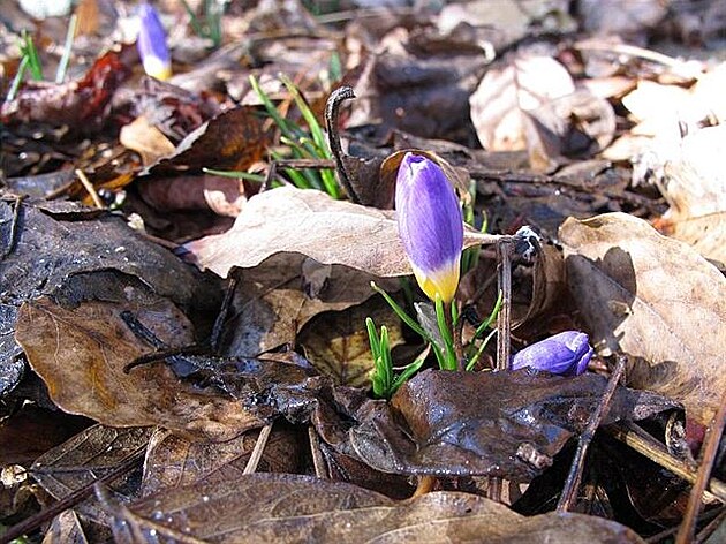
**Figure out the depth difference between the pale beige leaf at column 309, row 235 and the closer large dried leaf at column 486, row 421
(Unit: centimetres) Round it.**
5 centimetres.

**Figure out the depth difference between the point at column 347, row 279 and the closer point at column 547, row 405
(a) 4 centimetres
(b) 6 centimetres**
(b)

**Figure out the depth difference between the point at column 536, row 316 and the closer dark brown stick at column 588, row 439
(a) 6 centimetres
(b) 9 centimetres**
(a)

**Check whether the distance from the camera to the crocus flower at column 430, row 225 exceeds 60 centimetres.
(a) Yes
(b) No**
(b)

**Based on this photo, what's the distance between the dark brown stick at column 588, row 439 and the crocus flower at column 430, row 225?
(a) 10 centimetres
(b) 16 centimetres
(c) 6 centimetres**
(c)

